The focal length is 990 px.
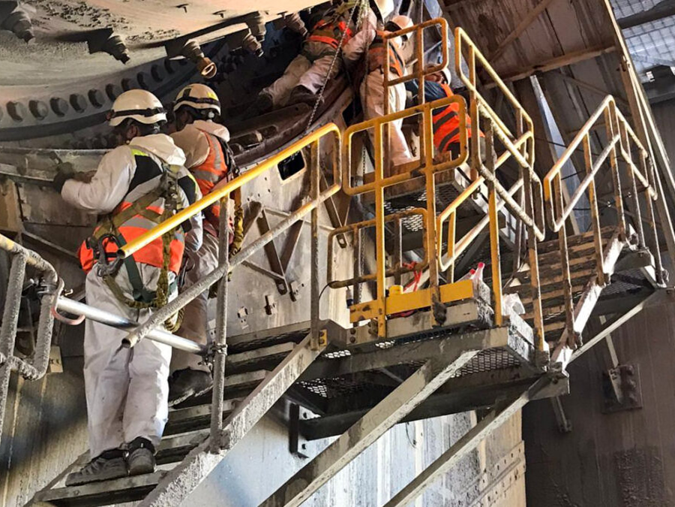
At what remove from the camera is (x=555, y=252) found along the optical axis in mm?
8295

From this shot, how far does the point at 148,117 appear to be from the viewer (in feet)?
18.3

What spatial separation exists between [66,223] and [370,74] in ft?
11.1

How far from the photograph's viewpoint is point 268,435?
6.49 m

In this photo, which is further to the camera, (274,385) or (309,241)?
(309,241)

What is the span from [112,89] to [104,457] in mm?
3372

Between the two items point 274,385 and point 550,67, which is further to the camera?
point 550,67

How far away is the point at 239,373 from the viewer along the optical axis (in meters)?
5.81

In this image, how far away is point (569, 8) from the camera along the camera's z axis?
956cm

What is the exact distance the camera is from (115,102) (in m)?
5.62

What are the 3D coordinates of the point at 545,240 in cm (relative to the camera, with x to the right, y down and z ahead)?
(205, -13, 976)

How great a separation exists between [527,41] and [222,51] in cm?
314

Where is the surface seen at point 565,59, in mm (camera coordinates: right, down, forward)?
(2282, -1940, 9929)

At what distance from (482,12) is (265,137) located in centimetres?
347

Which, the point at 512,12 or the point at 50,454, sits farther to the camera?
the point at 512,12

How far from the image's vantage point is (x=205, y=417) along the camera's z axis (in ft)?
17.4

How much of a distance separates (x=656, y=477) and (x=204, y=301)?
21.0 ft

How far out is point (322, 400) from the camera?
6.81 m

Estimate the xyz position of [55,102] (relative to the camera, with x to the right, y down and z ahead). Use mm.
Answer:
(-1832, -978, 6412)

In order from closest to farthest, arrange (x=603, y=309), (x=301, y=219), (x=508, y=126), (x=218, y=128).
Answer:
(x=218, y=128)
(x=301, y=219)
(x=603, y=309)
(x=508, y=126)

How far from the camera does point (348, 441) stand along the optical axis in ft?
17.4

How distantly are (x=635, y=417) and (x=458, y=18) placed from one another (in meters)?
4.61

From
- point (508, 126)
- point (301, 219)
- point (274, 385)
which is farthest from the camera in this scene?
point (508, 126)
